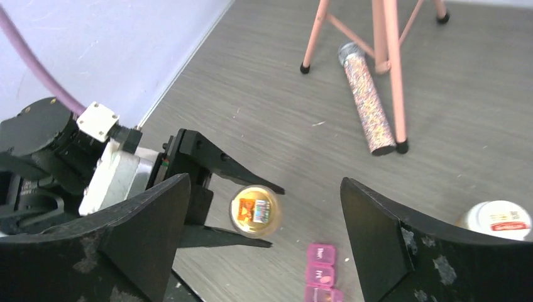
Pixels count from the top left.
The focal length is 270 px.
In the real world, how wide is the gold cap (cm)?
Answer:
4.1 cm, roughly.
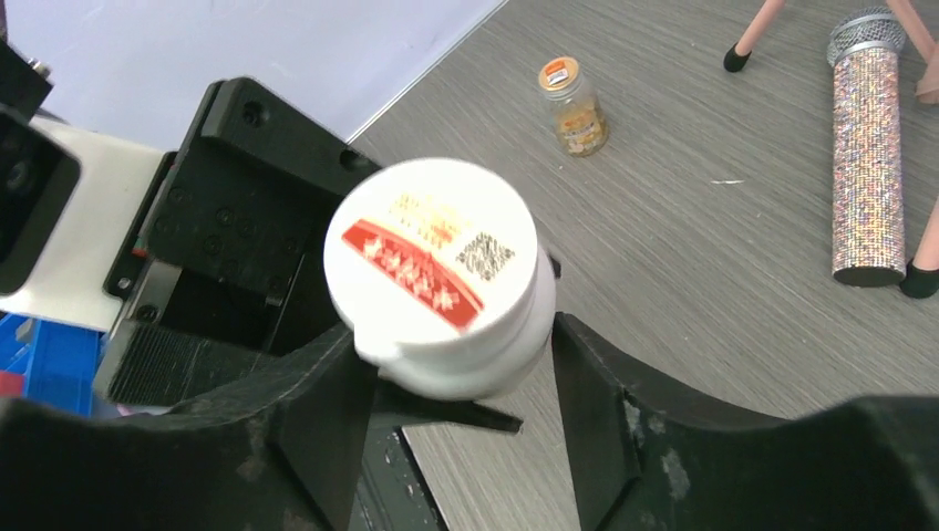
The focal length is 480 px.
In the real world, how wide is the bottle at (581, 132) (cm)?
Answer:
4.5 cm, roughly.
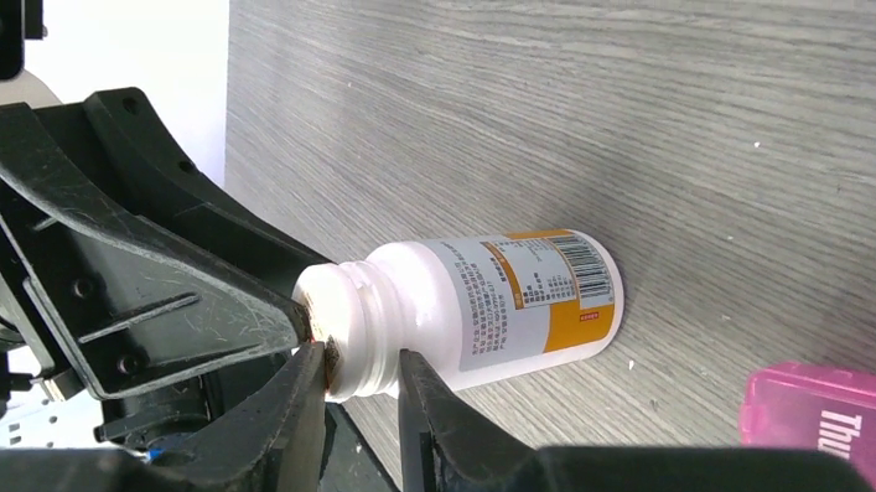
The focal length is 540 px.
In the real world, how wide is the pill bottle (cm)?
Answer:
4.4 cm, roughly.
